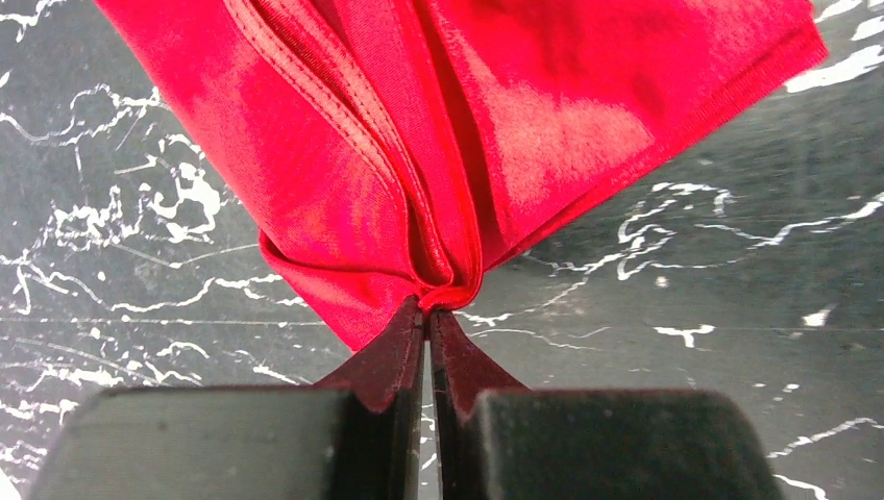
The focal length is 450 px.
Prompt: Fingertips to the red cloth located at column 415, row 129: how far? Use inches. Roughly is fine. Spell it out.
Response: two inches

